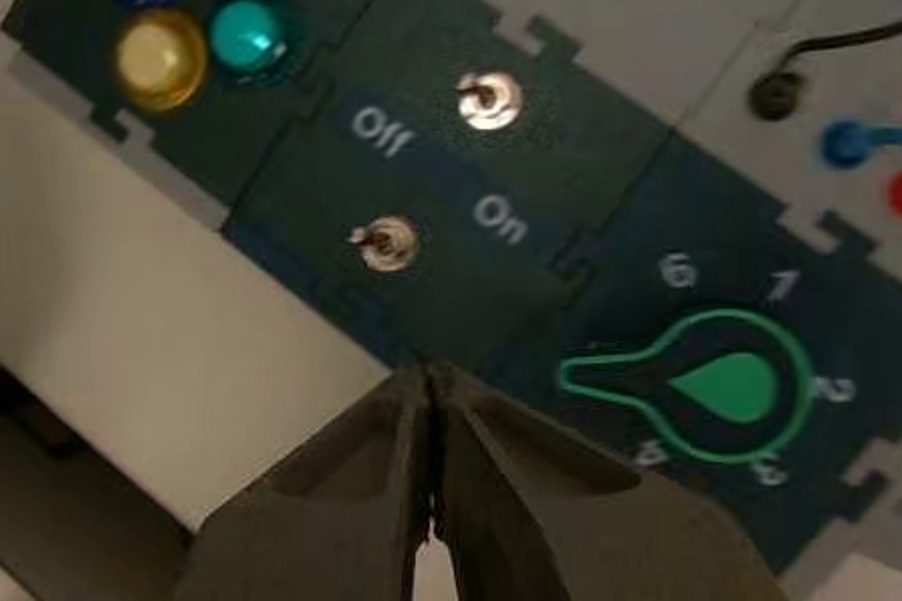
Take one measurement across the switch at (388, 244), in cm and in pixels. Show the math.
Actual span ≈ 2.1 cm
Edges: (354, 244), (418, 244)
Span in pixels = 418 − 354 = 64 px
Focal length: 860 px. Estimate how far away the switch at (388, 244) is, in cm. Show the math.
Depth = focal length × actual span ÷ span in pixels = 860 × 2.1 ÷ 64 = 28.2 cm
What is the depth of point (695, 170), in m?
0.247
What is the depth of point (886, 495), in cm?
23.8
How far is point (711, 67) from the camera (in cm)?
24.5
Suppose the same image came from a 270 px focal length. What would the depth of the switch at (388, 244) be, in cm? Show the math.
Depth = focal length × actual span ÷ span in pixels = 270 × 2.1 ÷ 64 = 8.9 cm
